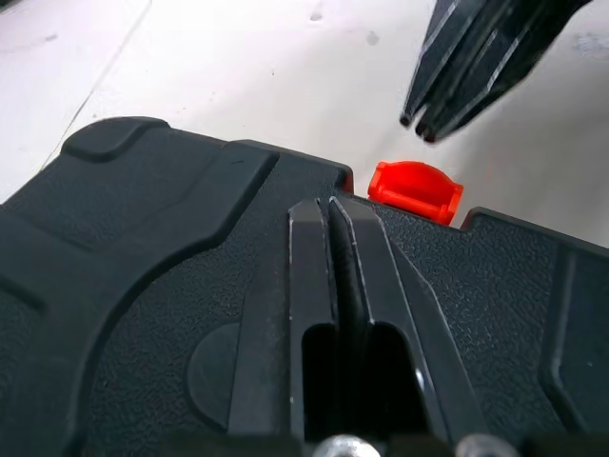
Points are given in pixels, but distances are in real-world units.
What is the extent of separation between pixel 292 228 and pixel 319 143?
0.155m

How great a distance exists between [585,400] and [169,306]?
0.102 meters

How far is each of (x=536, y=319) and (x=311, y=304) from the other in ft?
0.222

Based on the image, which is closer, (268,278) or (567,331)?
(268,278)

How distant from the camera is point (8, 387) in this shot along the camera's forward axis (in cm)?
8.9

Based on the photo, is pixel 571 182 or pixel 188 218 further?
pixel 571 182

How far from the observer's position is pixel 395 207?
0.427 ft

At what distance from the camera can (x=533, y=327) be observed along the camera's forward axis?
9.2cm

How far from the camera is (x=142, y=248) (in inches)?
4.47

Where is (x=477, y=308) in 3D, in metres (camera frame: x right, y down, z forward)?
(0.044, 0.021, 0.096)

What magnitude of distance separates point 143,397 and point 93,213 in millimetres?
75

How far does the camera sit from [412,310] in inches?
2.36

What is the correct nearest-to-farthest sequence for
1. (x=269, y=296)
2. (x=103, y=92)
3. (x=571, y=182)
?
(x=269, y=296) < (x=571, y=182) < (x=103, y=92)

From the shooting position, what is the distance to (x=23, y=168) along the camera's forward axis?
26.9 centimetres

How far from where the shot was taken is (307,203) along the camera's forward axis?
8.8 cm

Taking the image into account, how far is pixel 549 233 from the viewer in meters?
0.107

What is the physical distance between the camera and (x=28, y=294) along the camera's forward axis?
104 millimetres

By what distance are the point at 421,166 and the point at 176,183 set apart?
8.8 cm

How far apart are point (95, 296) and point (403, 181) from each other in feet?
0.330

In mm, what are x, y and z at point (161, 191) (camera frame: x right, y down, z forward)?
(-52, -13, 135)

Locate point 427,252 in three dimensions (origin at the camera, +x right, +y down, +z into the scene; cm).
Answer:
(3.4, 0.7, 10.6)

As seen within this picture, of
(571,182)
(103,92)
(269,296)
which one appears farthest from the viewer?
(103,92)

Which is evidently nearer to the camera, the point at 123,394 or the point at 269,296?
the point at 269,296
